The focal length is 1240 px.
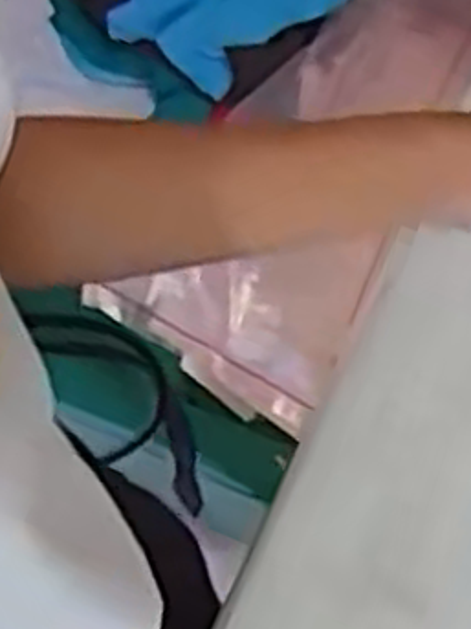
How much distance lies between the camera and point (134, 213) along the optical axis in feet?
1.430

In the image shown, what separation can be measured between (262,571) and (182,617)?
0.161 m

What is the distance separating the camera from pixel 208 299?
0.876 m

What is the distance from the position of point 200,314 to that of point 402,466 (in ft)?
1.350

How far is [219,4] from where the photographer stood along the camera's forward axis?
3.020 ft

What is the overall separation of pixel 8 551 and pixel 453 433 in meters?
0.250

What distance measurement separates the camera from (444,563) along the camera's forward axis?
466 millimetres

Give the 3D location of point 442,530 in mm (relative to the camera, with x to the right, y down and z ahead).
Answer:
(79, 82, 472)

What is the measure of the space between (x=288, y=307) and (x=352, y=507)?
0.376 m

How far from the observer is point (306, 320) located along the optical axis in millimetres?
844

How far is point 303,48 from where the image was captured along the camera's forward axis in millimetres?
909

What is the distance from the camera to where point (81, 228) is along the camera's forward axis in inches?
17.14

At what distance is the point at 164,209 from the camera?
0.437m

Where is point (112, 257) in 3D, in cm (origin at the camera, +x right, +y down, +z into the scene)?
(-4.3, -2.0, 44.5)

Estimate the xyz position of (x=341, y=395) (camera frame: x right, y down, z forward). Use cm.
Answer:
(4.3, 3.2, 49.9)

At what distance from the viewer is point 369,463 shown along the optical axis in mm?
486

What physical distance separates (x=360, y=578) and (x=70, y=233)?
0.167m
